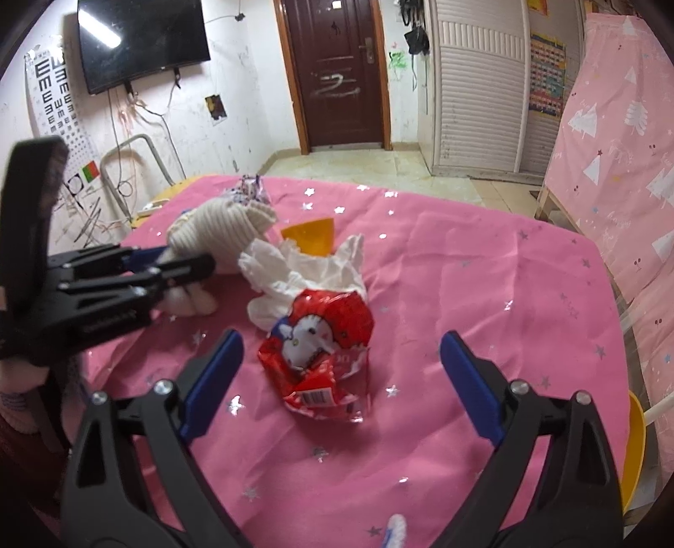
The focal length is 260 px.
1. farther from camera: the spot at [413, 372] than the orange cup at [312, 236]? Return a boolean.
False
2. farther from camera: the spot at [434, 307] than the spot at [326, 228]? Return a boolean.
False
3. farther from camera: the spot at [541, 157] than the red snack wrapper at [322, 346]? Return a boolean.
True
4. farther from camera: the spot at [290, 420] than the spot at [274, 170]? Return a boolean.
False
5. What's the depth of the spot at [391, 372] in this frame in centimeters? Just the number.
13.3
